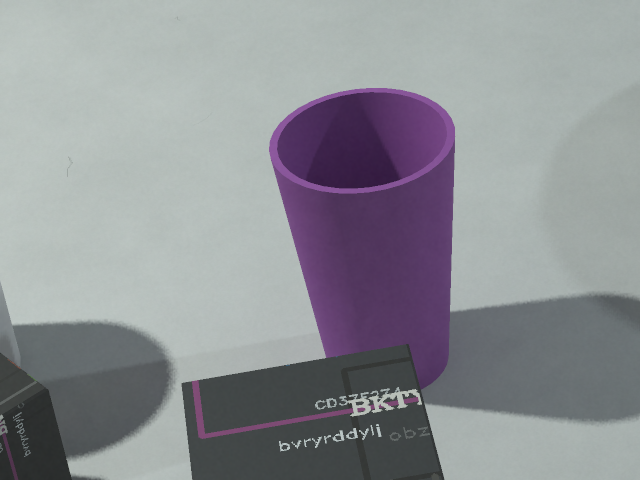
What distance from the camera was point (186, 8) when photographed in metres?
1.02

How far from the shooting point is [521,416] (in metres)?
0.74

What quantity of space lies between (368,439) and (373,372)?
0.093 ft

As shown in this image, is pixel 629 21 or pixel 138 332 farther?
pixel 629 21

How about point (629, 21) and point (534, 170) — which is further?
point (629, 21)

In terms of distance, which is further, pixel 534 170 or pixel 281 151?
pixel 534 170

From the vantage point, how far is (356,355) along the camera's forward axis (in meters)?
0.57

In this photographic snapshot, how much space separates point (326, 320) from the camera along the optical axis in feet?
2.44

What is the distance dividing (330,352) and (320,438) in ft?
0.69

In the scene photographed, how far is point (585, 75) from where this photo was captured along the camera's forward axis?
92.6cm

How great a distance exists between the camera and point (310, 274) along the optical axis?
732 millimetres

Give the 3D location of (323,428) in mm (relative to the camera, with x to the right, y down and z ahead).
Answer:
(1, 53, 550)

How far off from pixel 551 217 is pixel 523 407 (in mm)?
121

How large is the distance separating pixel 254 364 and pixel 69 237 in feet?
0.42

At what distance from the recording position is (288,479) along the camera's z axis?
536 mm

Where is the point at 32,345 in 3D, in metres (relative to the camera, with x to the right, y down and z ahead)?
(-0.118, 0.043, 0.810)

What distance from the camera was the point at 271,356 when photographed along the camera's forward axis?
0.79m

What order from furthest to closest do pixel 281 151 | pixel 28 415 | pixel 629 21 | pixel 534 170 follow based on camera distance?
pixel 629 21, pixel 534 170, pixel 281 151, pixel 28 415

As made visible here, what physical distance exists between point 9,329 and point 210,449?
249mm

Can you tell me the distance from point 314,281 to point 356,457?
0.20 m

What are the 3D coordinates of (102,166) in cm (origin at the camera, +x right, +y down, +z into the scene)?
(-10.0, -3.4, 91.1)

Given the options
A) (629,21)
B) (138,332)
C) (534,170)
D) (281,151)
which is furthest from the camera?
(629,21)

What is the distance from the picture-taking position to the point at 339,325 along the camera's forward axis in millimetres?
739
